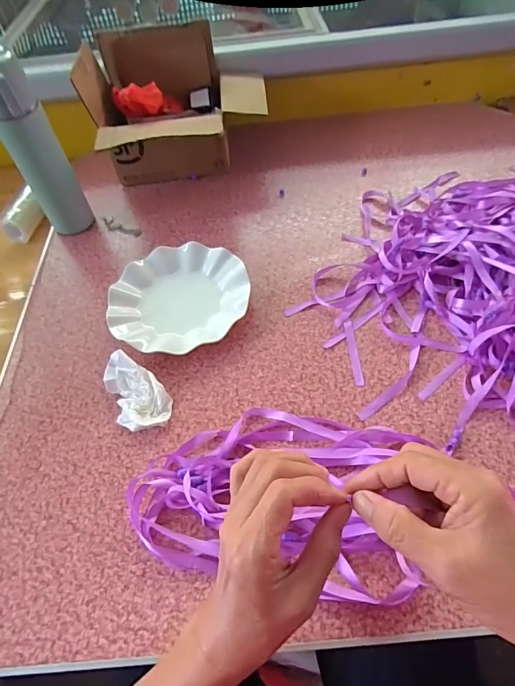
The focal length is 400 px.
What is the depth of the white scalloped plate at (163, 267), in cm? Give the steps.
Edge pixels: (107, 298), (249, 298)
Actual size ≈ 19.1 cm
Size in the image = 249 - 107 = 142 px
Distance = focal length * actual size / size in the image = 400 * 19.1 / 142 = 53.8 cm
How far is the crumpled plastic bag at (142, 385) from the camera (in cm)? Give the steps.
Edge pixels: (118, 349), (145, 429)
Actual size ≈ 9.7 cm
Size in the image = sqrt((145 - 118)^2 + (429 - 349)^2) = 84 px
Distance = focal length * actual size / size in the image = 400 * 9.7 / 84 = 46.2 cm
